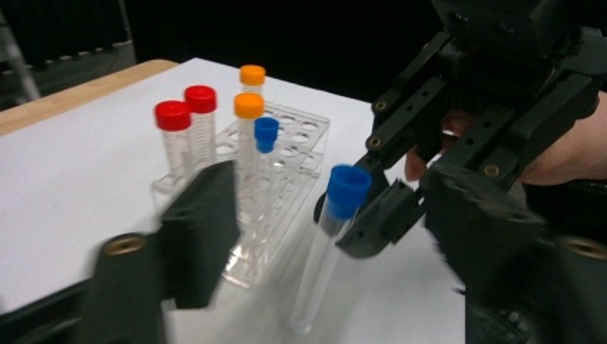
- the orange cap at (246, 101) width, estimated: 0.018 m
